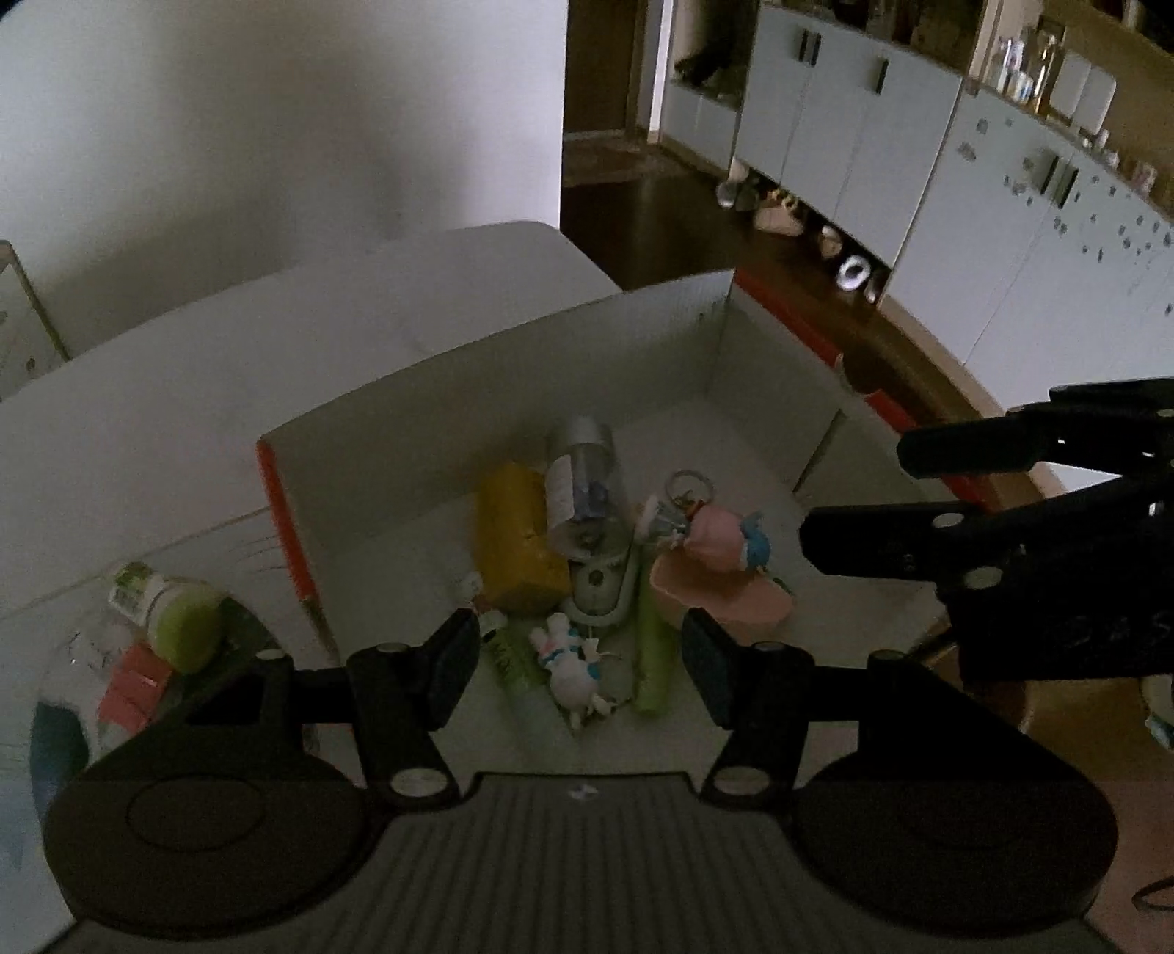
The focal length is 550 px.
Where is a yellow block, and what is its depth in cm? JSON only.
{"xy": [513, 547], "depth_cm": 27.5}
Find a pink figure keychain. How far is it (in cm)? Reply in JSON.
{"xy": [716, 533], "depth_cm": 27.4}
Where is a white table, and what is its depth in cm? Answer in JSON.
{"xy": [147, 396], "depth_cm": 37.6}
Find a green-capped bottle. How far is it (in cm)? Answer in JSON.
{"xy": [172, 620], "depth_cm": 23.1}
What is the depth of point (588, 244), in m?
1.923
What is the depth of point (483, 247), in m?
0.503
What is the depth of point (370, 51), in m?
0.756
